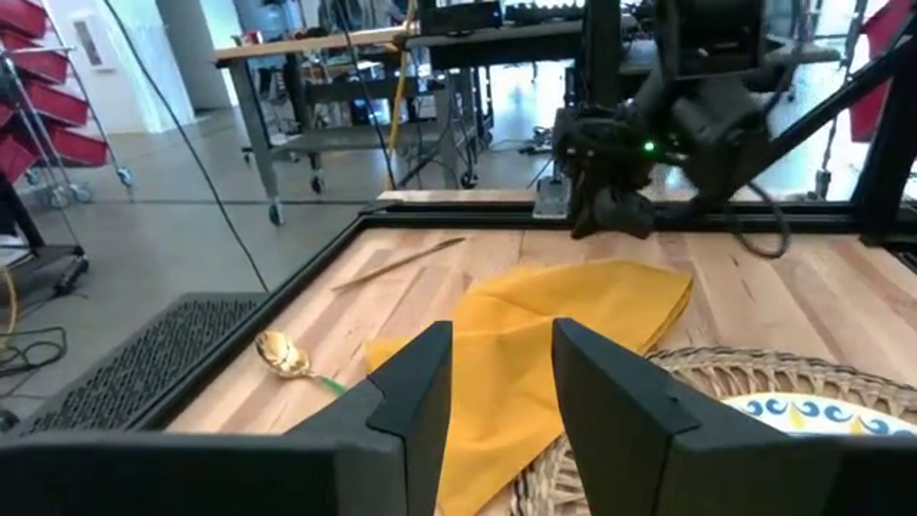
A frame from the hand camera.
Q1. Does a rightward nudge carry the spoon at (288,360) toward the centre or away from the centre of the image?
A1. Toward the centre

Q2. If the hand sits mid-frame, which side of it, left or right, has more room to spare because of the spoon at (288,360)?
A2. Right

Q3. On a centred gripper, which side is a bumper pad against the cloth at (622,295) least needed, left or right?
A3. Left

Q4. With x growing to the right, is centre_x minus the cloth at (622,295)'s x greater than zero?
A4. No

